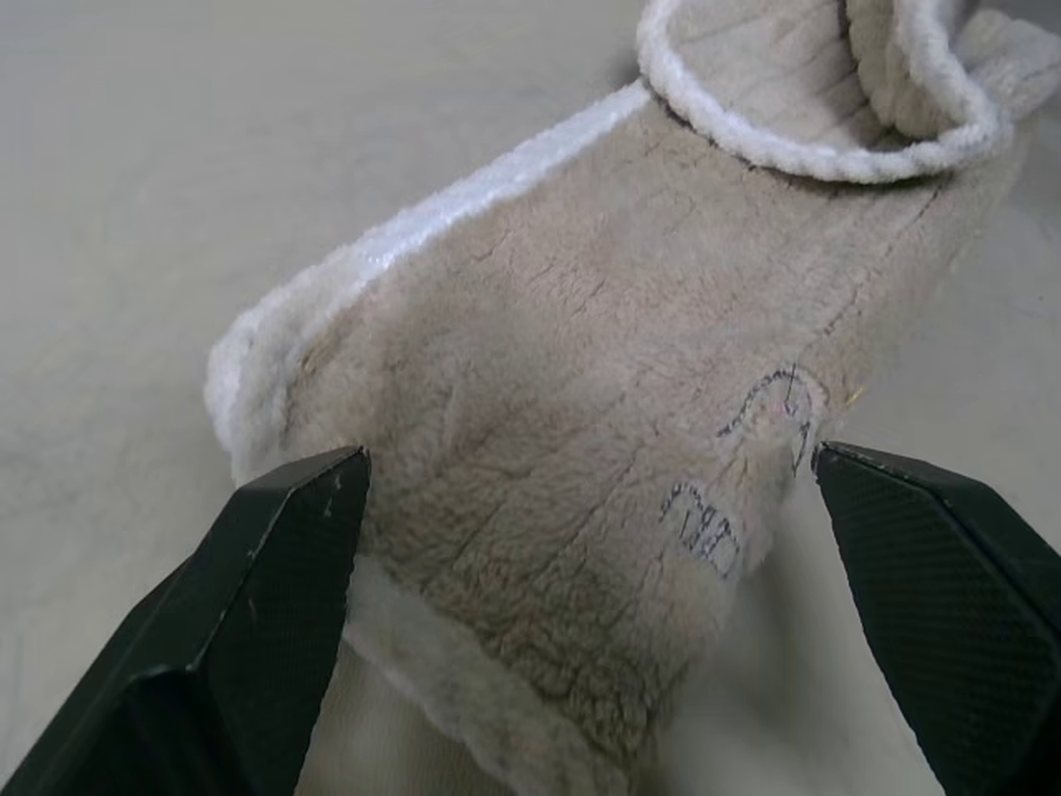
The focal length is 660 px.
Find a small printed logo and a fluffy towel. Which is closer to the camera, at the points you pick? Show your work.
Small printed logo: pixel (690, 514), depth ≈ 10.0 cm
Fluffy towel: pixel (591, 355), depth ≈ 12.3 cm
Comparison: 10.0 < 12.3
Closer: small printed logo
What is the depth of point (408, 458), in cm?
10.5
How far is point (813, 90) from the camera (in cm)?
19.5
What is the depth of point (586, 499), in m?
0.100
